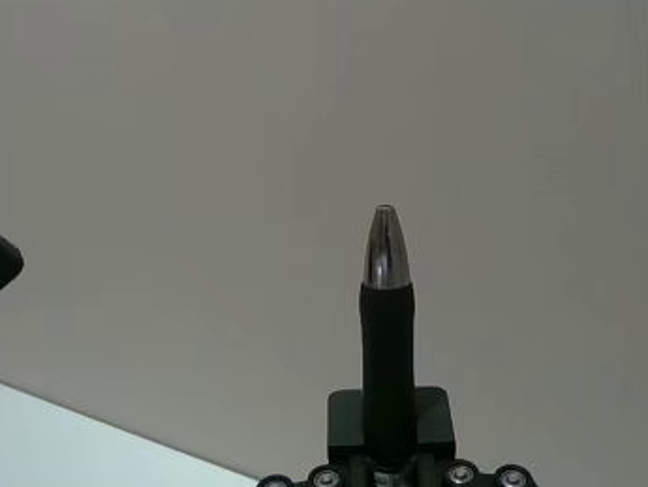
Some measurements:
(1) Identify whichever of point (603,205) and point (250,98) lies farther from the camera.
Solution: Probably point (250,98).
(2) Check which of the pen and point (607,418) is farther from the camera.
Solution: The more distant is point (607,418).
